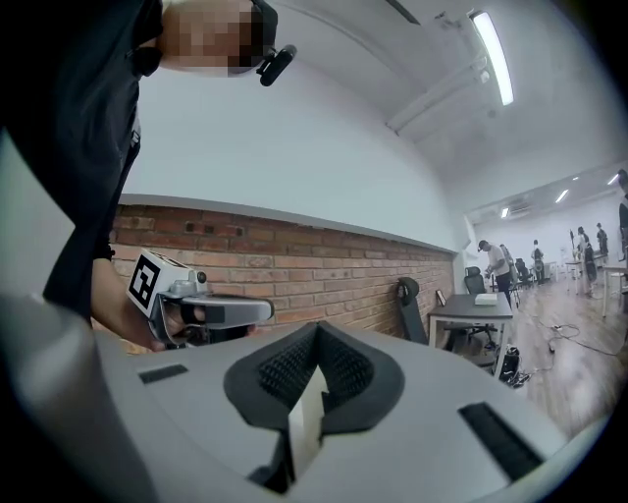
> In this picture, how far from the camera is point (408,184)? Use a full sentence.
In camera coordinates, point (408,184) has a depth of 46.0 inches.
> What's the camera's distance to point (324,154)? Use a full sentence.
In this image, the depth of point (324,154) is roughly 27.1 inches.
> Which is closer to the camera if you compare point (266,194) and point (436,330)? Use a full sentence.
Of point (266,194) and point (436,330), nearest the camera position is point (266,194).
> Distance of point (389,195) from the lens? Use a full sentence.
The distance between the camera and point (389,195) comes out to 36.3 inches.
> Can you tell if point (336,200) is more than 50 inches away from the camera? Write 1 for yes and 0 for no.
0
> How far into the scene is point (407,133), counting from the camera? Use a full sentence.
Along the camera's viewing axis, point (407,133) is 62.5 inches out.
